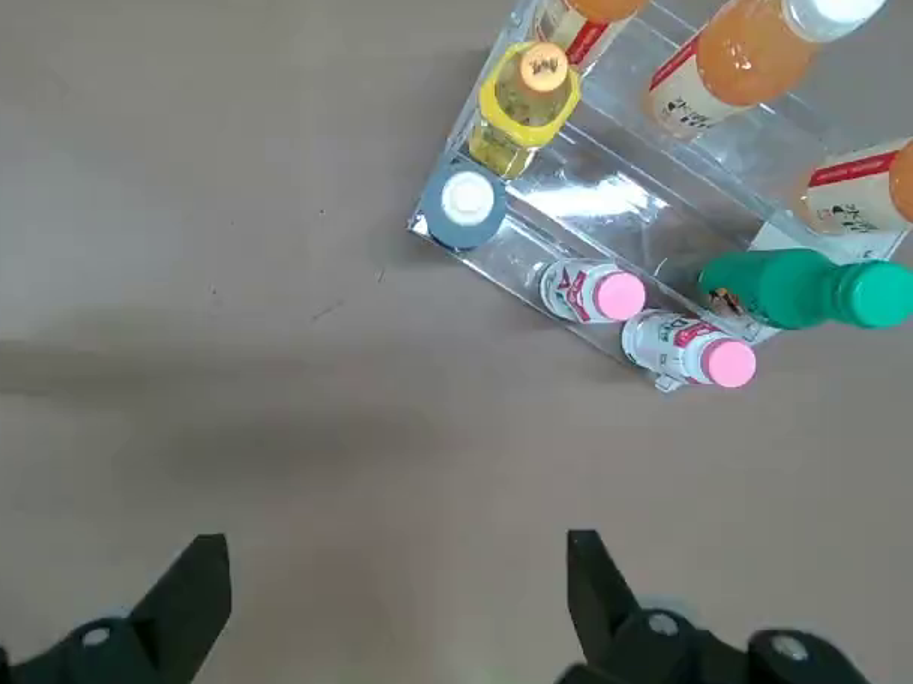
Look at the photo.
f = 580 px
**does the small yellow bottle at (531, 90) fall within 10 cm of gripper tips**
no

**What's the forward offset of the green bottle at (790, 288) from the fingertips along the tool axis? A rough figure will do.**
29 cm

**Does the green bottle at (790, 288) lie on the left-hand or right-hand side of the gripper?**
right

